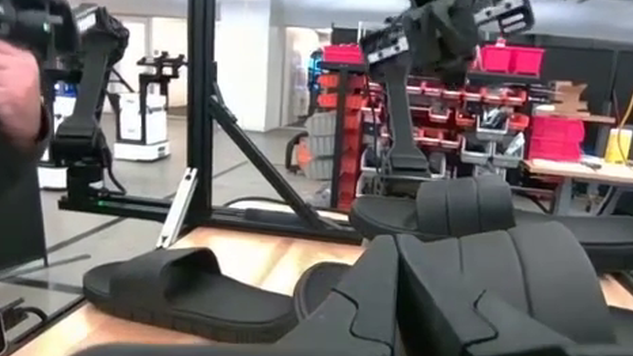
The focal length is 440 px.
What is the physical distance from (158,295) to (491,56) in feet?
7.21

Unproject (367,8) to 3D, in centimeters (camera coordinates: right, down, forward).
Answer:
(60.8, -199.4, 513.1)

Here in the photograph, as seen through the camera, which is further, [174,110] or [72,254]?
[174,110]

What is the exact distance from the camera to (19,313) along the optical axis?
1.523ft

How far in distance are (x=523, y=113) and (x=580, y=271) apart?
94.50 inches

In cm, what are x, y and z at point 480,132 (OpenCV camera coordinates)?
(85.6, -23.8, 223.0)

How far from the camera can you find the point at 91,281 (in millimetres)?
541

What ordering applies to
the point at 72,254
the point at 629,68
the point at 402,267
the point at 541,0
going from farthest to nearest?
the point at 541,0 > the point at 629,68 > the point at 72,254 > the point at 402,267

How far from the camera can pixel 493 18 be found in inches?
17.55

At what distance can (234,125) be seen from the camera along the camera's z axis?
78.3 centimetres

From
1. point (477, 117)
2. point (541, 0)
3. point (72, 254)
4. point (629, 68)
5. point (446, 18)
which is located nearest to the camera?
point (446, 18)

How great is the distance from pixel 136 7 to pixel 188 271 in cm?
520.7

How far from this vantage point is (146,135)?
4924 mm

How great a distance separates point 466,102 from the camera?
230.4 centimetres

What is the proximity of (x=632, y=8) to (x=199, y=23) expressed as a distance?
205.33 inches

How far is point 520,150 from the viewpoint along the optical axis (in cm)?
221.2

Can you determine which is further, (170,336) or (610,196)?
(610,196)

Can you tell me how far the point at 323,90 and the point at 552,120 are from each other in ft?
4.70

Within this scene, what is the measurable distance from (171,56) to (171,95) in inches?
17.05

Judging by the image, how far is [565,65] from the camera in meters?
3.84

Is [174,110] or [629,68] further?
[174,110]

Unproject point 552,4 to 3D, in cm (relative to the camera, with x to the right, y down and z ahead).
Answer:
(250.9, -184.5, 446.1)

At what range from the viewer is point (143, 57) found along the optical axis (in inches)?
197.75
